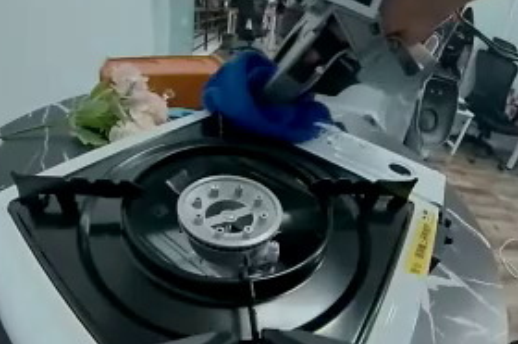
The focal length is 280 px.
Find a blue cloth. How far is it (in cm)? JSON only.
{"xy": [232, 91], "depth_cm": 25.1}
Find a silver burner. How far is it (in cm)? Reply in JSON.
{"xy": [228, 215], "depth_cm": 15.7}
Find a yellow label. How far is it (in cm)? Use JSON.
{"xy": [417, 259], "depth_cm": 16.0}
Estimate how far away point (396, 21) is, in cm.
19.9
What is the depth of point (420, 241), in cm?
17.3
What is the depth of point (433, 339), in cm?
19.4
